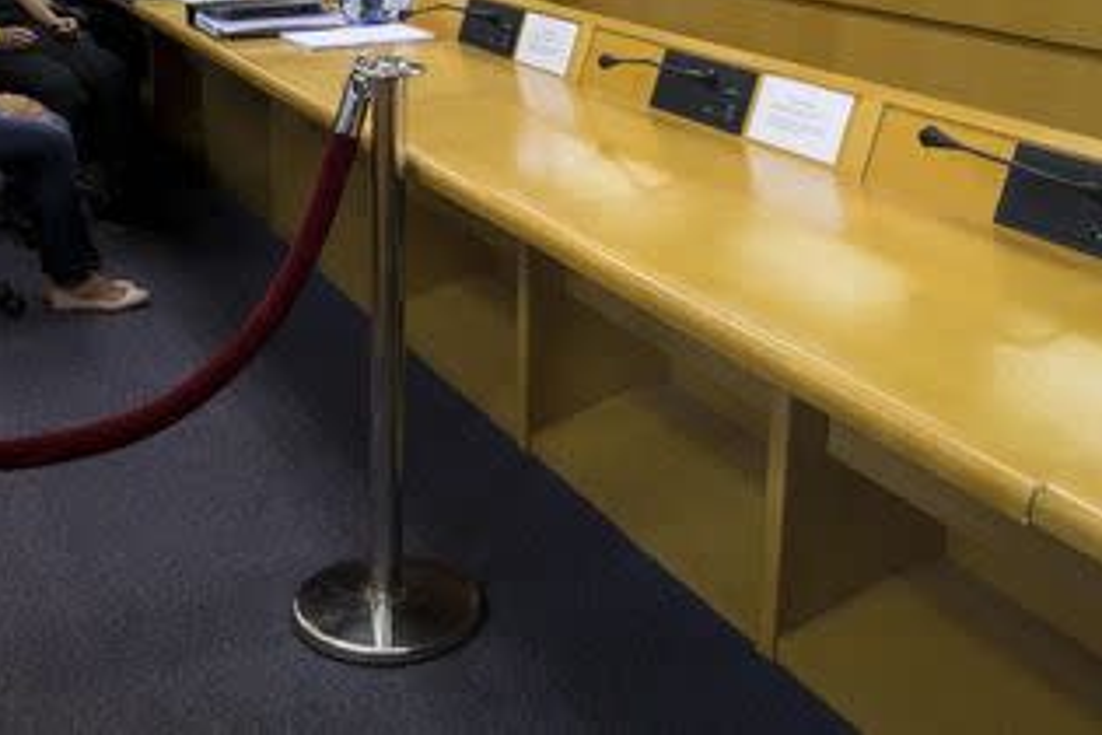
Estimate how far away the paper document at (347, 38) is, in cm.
292.7
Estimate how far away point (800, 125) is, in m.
1.948
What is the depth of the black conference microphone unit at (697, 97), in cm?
212.9
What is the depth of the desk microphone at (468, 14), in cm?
279.7
